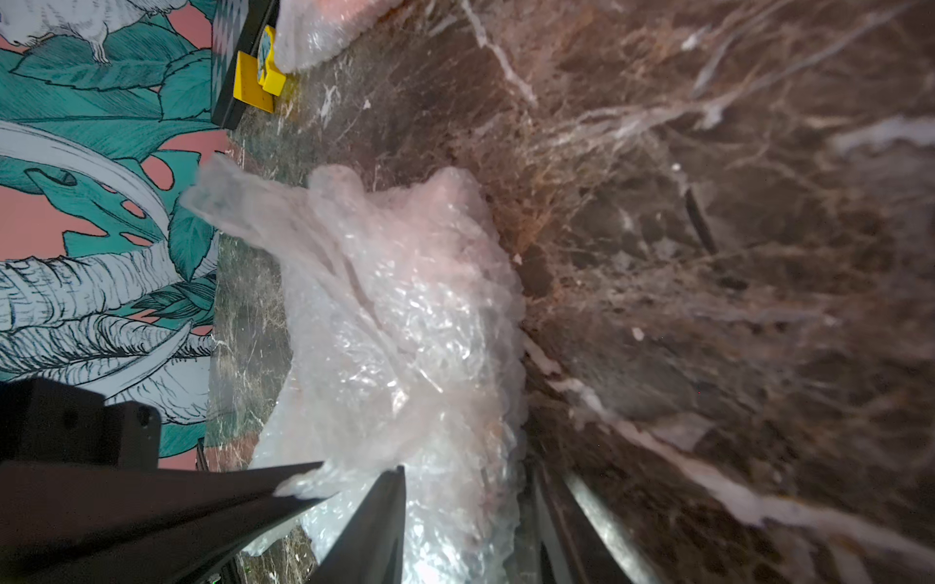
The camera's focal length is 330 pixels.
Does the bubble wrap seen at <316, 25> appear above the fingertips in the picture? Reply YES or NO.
YES

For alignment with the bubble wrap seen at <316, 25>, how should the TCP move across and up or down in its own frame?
left by 8.7 centimeters, up by 13.6 centimeters

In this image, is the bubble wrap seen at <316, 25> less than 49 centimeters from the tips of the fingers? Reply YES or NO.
YES

